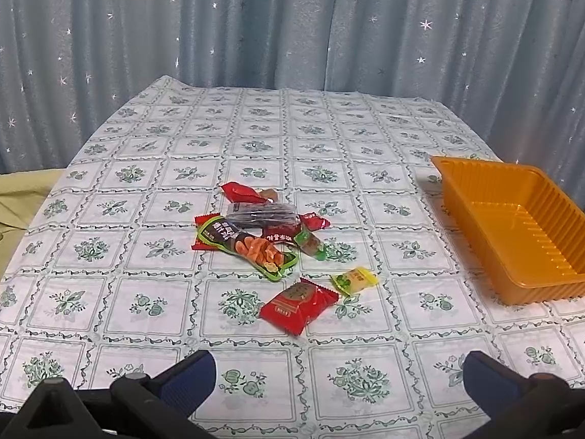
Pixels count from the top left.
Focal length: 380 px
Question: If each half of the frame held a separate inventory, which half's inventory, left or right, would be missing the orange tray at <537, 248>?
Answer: Left.

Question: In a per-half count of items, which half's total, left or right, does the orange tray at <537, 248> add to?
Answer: Right.

